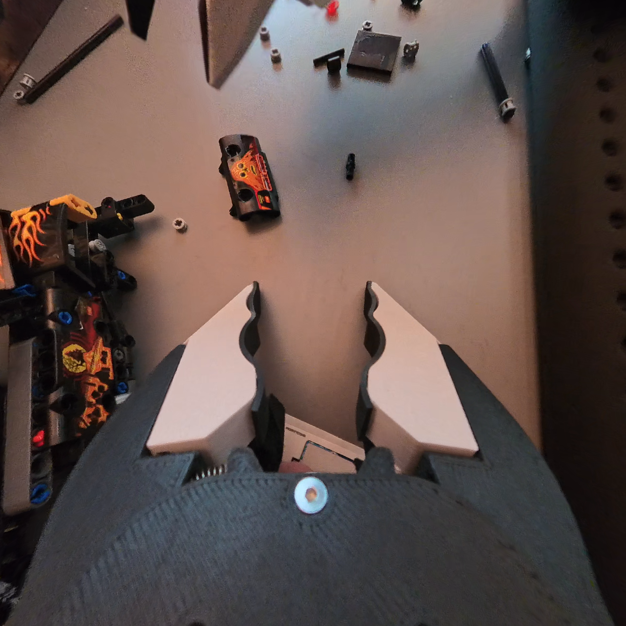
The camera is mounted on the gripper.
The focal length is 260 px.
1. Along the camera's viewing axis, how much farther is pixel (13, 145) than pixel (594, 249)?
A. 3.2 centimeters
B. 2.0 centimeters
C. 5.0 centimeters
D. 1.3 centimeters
C.
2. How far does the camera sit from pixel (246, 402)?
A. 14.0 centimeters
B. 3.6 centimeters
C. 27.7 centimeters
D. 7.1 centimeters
D.
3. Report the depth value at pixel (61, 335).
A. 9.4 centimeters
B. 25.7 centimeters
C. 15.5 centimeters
A.
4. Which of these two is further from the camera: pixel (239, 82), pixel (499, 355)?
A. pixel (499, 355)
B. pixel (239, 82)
B.
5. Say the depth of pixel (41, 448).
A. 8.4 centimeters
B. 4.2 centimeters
A.
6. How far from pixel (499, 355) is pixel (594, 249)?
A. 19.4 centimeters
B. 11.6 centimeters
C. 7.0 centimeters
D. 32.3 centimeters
C.
